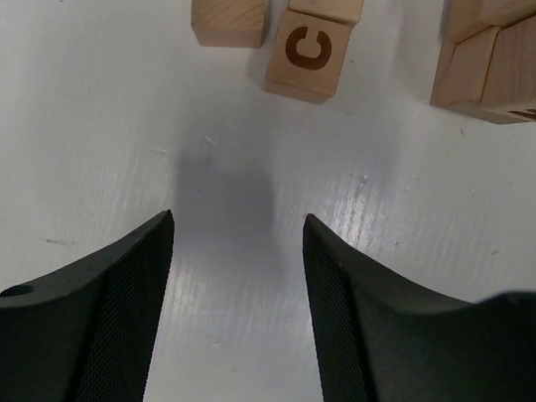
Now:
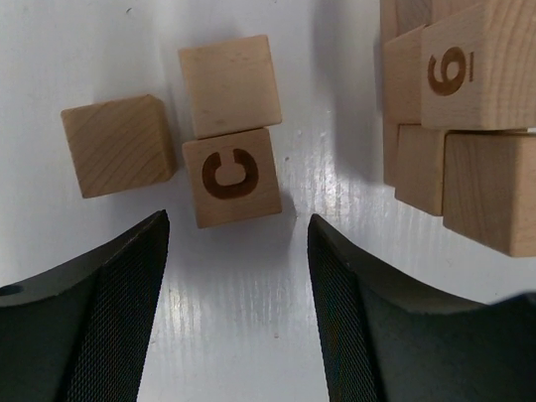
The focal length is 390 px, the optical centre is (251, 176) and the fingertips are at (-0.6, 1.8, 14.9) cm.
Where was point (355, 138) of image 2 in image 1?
[413, 59]
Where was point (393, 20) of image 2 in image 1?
out of view
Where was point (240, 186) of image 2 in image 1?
[312, 60]
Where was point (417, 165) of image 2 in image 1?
[466, 67]
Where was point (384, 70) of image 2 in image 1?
[452, 0]
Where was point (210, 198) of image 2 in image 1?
[286, 59]
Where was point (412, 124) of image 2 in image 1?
[468, 38]
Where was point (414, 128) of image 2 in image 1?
[469, 40]
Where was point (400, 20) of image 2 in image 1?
out of view
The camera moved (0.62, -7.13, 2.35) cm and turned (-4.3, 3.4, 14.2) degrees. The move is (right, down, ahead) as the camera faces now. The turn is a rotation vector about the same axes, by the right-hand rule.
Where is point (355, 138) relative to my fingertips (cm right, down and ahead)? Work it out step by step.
Match in image 1: (413, 59)
Lens distortion: small
With the camera's turn undone = (413, 59) rotated by (4.3, -3.4, -14.2) degrees = (354, -5)
Shift in y = -5 − 138 = -143 px
Pixels from centre = -5 − 176 = -181 px
Depth = (focal length × move down − pixels from centre × move ahead) / shift = (390 × (-7.13) − (-181) × 2.35) / (-143) = (-2780.7 − (-425.35)) / (-143) = -2355.35 / (-143) = 16.5 cm
Right of the camera = (x − centre x) × depth / focal length = (355 − 251) × 16.5 / 390 = 4.4 cm
Down from the camera = (y − centre y) × depth / focal length = (138 − 176) × 16.5 / 390 = -1.6 cm
From the fingertips = (right, down, depth) − fingertips = (4.4, -1.6, 16.5) − (-0.6, 1.8, 14.9) = (5.0, -3.4, 1.6) cm
Between the fingers? no
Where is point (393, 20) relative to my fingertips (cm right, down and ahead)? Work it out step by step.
Match in image 1: out of view, so can't triangulate
Depth by eye ≈ 14.1 cm
Right of the camera = (x − centre x) × depth / focal length = (393 − 251) × 14.1 / 390 = 5.1 cm
Down from the camera = (y − centre y) × depth / focal length = (20 − 176) × 14.1 / 390 = -5.6 cm
From the fingertips = (right, down, depth) − fingertips = (5.1, -5.6, 14.1) − (-0.6, 1.8, 14.9) = (5.7, -7.4, -0.8) cm
Between the fingers? no
